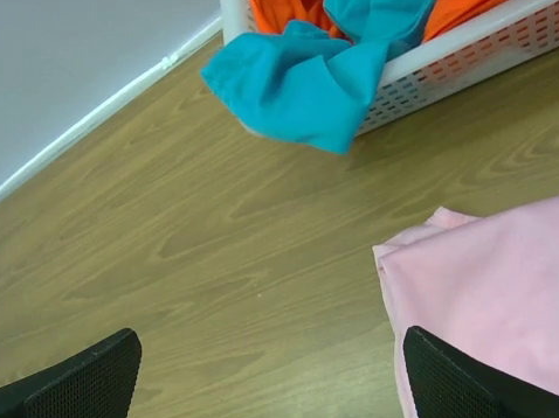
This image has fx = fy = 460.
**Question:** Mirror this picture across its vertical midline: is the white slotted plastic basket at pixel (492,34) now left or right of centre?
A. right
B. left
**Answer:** B. left

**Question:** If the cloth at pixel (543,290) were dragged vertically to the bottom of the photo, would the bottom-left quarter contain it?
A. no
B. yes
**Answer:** A. no

